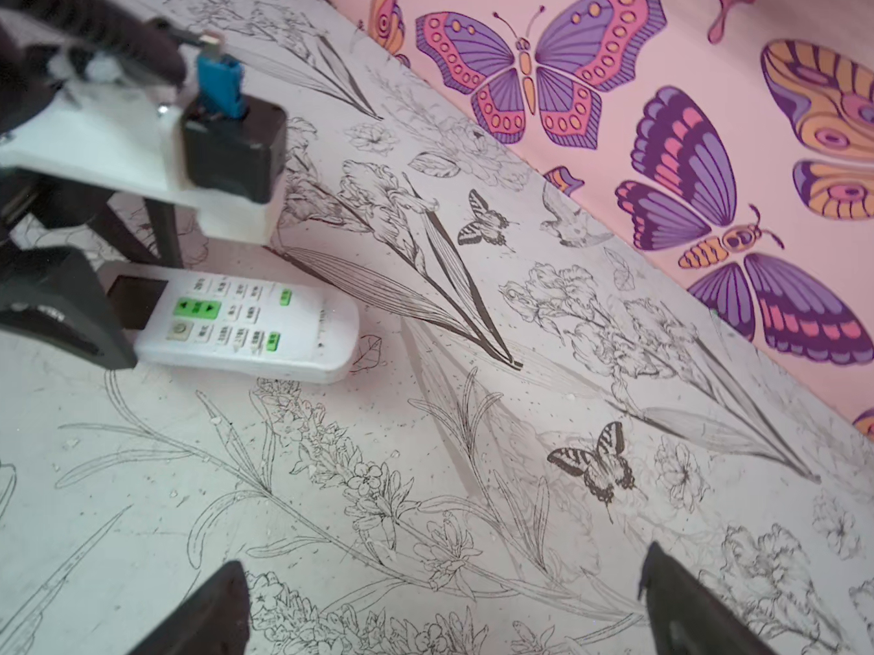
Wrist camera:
How far left or right of the fingertips is the white remote control? Roughly is fine. Reply in plain English. The lateral move that lines the hand up with the white remote control is 5 in to the left.
Still short of the white remote control after the jaws advance 10 in straight ahead? no
